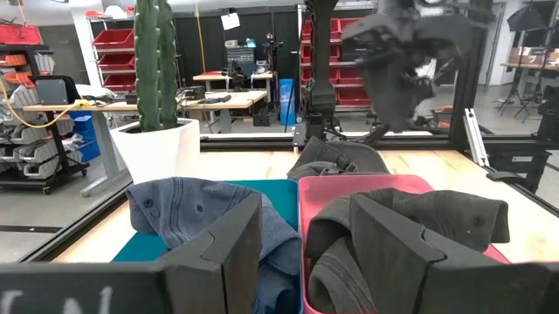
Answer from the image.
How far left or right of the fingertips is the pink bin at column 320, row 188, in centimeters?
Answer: 4.8 centimeters right to line up with the pink bin at column 320, row 188.
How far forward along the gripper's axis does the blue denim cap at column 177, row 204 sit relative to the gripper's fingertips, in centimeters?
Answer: 16.7 centimeters or so.
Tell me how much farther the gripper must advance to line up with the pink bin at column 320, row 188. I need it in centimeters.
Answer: About 29.0 centimeters along the axis.
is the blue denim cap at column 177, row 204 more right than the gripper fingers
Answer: No.
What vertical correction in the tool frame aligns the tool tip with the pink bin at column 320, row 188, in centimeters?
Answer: The up/down move of the end effector in its own frame that lines it up with the pink bin at column 320, row 188 is 13.1 centimeters down.
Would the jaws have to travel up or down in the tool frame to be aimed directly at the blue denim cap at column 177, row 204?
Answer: For pointing at the blue denim cap at column 177, row 204, the required vertical shift in the gripper frame is down.
